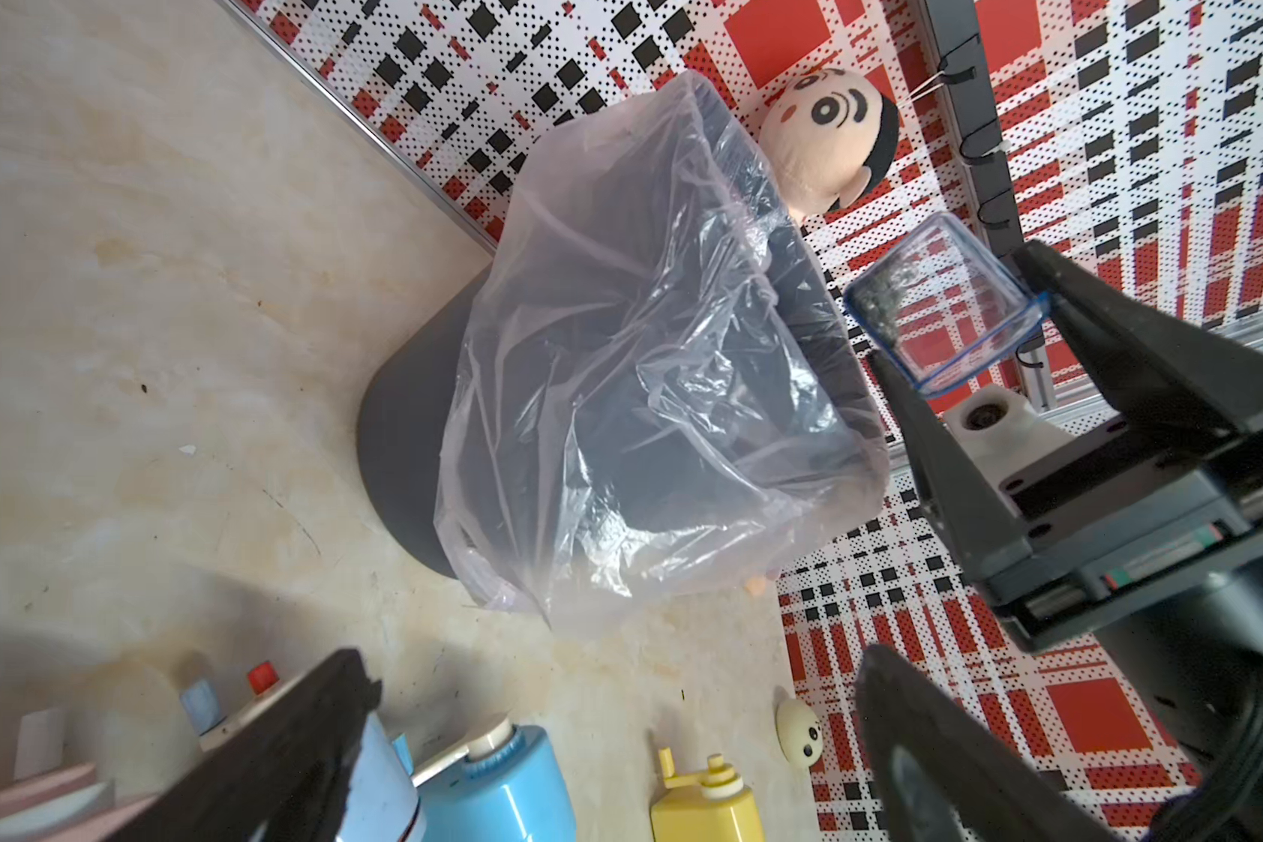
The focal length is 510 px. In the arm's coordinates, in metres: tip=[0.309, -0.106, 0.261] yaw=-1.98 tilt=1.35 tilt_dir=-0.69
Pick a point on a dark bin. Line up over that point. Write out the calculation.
Dark bin: at (646, 378)
Where the gripper would land: (134, 791)
Error right in the picture ≈ 0.032 m
Error up in the picture ≈ 0.100 m
Picture right, in the arm's axes = (cos(yaw), sin(yaw)) = (cos(-1.98), sin(-1.98)) = (-0.398, -0.917)
Picture up, in the arm's axes = (-sin(yaw), cos(yaw)) = (0.917, -0.398)
Move = error right × picture right + error up × picture up = 0.032 × (-0.398, -0.917) + 0.100 × (0.917, -0.398) = (0.079, -0.069) m
Target = tip + move = (0.309, -0.106) + (0.079, -0.069) = (0.388, -0.175) m
Length of the move = √(0.079² + (-0.069)²) = 0.105 m
Already lined up (within 0.02 m)? 0.105 ≥ 0.02, so no
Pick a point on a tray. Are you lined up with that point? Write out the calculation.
Tray: at (949, 308)
Where the gripper would land: (134, 791)
Error right in the picture ≈ 0.097 m
Error up in the picture ≈ 0.126 m
Picture right, in the arm's axes = (cos(yaw), sin(yaw)) = (cos(-1.98), sin(-1.98)) = (-0.398, -0.917)
Picture up, in the arm's axes = (-sin(yaw), cos(yaw)) = (0.917, -0.398)
Move = error right × picture right + error up × picture up = 0.097 × (-0.398, -0.917) + 0.126 × (0.917, -0.398) = (0.077, -0.139) m
Target = tip + move = (0.309, -0.106) + (0.077, -0.139) = (0.386, -0.245) m
Length of the move = √(0.077² + (-0.139)²) = 0.159 m
Lined up (within 0.02 m)? 0.159 ≥ 0.02, so no
